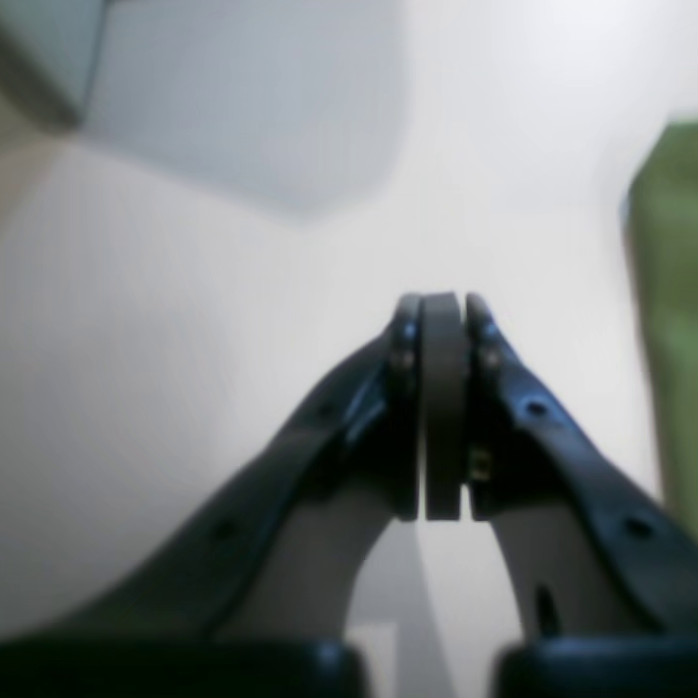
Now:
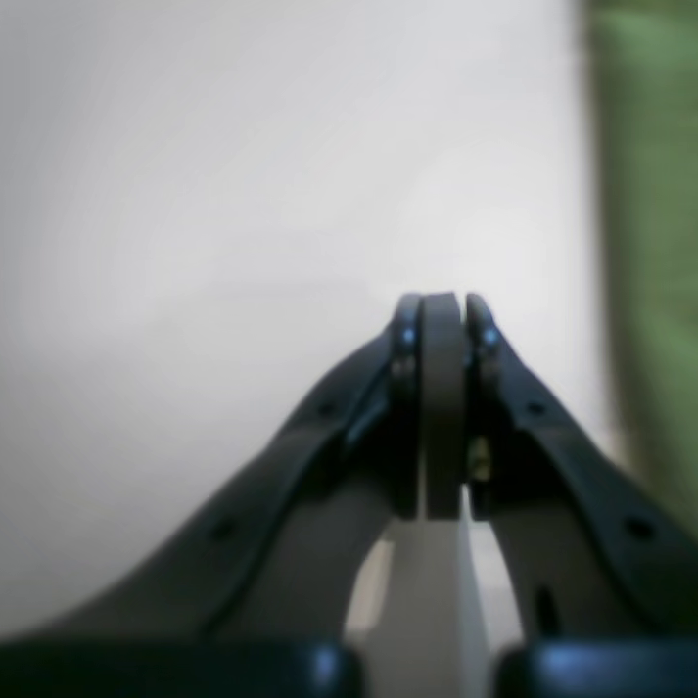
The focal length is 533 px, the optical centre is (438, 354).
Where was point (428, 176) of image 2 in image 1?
hidden
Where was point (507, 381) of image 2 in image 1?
on the gripper
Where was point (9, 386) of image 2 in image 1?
hidden
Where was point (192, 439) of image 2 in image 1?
[374, 604]
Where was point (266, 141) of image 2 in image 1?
hidden
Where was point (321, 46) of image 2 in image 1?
hidden
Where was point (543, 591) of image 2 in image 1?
on the gripper
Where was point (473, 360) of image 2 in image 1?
on the gripper
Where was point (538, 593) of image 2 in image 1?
on the gripper
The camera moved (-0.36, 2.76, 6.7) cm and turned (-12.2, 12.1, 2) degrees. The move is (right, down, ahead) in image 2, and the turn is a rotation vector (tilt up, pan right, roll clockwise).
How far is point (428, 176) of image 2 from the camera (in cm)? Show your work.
Same point in image 1: hidden, so can't triangulate
Depth by eye ~ 12.8 cm
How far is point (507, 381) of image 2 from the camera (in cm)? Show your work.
Same point in image 1: it moves with the camera, so can't triangulate
Depth by eye ~ 9.1 cm
